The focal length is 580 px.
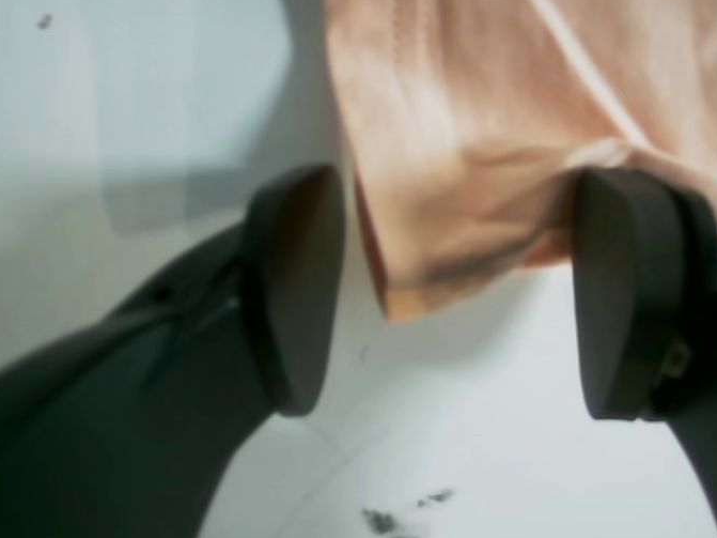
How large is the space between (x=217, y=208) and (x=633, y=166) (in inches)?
3.37

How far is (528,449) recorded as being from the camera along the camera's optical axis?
4.64 inches

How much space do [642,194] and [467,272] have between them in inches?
1.41

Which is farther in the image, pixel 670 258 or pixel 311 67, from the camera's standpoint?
pixel 311 67

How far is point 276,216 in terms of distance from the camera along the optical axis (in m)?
0.09

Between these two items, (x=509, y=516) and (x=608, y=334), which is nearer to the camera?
(x=608, y=334)

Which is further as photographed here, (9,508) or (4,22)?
(4,22)

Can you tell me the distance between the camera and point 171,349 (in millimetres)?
77

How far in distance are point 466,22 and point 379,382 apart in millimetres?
74

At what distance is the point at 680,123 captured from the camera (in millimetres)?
115

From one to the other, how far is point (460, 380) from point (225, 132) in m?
0.07

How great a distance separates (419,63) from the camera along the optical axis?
113 millimetres

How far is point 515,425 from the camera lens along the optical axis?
118 mm

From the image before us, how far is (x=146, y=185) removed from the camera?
4.75 inches

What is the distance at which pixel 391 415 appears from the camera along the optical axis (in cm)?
11.9

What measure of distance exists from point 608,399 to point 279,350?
50 mm

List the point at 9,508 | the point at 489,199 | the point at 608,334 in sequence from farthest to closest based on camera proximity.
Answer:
the point at 489,199, the point at 608,334, the point at 9,508

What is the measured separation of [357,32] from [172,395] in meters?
0.07

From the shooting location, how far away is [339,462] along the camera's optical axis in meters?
0.12

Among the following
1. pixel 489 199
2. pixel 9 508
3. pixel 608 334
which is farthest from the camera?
pixel 489 199

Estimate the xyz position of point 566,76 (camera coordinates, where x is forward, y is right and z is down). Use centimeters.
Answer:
(11.3, 4.3, -4.0)

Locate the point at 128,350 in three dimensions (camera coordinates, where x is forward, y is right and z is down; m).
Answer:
(0.072, -0.025, 0.009)

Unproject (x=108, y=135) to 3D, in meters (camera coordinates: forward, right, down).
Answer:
(0.121, -0.047, -0.026)
